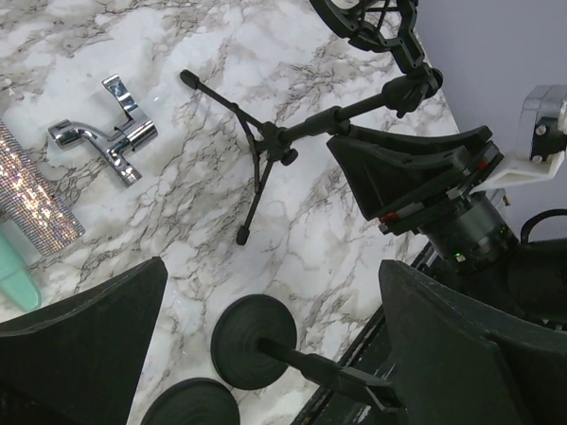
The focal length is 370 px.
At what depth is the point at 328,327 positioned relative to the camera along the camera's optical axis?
0.504 metres

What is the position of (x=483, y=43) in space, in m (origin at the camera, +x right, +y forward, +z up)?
(0.343, 0.633, 0.291)

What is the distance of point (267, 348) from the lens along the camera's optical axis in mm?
405

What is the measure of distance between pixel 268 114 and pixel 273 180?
8.4 cm

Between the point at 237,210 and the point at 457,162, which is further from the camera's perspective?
the point at 237,210

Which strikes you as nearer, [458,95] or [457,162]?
[457,162]

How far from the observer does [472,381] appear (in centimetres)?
7.4

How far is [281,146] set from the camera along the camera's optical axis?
15.70 inches

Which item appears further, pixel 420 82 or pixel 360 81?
pixel 360 81

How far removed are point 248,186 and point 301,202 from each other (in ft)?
0.263

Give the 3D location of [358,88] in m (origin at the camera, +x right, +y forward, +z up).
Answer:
(0.113, 0.562, 0.187)

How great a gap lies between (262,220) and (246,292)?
90 millimetres

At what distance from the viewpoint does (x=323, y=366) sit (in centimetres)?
31.9

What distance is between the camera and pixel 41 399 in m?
0.074

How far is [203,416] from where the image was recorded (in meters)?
0.382

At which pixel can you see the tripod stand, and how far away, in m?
[269,143], 0.409 m

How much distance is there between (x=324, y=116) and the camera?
1.118ft

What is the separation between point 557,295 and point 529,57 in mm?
539
